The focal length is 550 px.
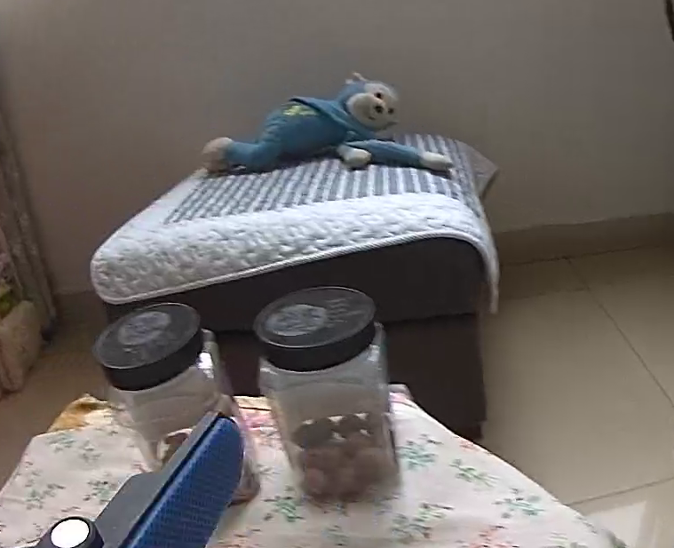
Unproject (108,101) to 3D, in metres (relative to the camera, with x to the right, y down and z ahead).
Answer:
(-0.571, -0.402, 1.206)

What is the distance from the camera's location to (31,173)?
1.294 meters

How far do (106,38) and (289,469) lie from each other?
1107mm

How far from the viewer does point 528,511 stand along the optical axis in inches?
15.42

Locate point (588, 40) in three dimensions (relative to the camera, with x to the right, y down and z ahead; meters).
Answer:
(0.554, -0.545, 1.081)

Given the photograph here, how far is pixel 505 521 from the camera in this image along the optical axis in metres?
0.386

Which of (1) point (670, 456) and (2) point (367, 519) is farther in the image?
(1) point (670, 456)

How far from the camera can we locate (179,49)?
3.772 ft

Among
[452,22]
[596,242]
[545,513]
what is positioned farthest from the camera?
[596,242]

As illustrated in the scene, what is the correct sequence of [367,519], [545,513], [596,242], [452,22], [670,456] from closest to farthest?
[545,513], [367,519], [670,456], [452,22], [596,242]

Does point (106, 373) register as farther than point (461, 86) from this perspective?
No

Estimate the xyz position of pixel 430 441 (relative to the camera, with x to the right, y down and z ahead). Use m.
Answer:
(0.082, 0.155, 0.485)

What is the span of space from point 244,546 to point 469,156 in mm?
827

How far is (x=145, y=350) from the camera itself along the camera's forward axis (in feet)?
1.313

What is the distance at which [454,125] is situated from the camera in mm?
1195

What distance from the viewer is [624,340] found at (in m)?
0.952

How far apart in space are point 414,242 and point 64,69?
3.458 feet

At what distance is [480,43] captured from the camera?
111.1 centimetres

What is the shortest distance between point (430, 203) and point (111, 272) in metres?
0.463

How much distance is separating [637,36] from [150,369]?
1239 mm

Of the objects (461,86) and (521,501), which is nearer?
(521,501)

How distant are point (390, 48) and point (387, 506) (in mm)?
986

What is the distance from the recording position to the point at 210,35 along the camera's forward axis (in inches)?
44.67
